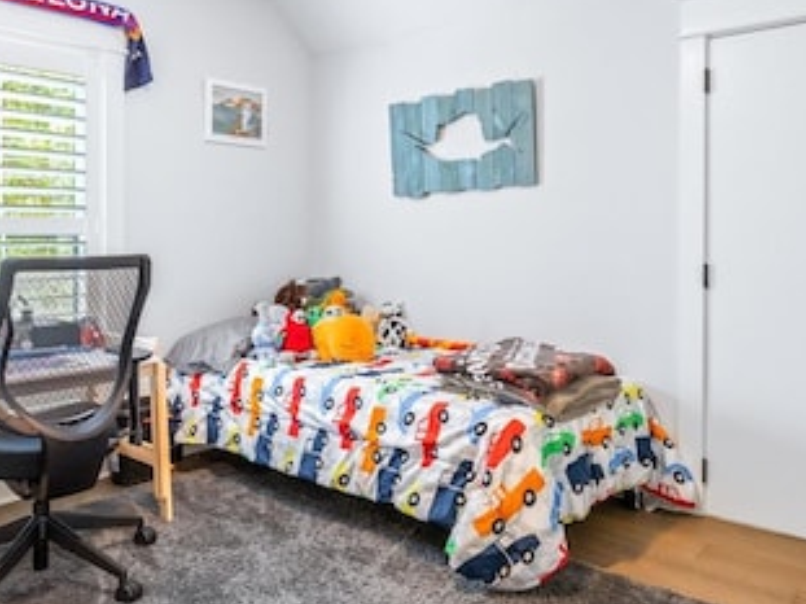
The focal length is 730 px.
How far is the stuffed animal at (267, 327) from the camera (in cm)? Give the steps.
Edges: (271, 302), (264, 358)
True size ~ 28.1 cm
Size in the image = sqrt((271 - 264)**2 + (358 - 302)**2) = 56 px
Depth = focal length * true size / size in the image = 730 * 28.1 / 56 = 366.3 cm
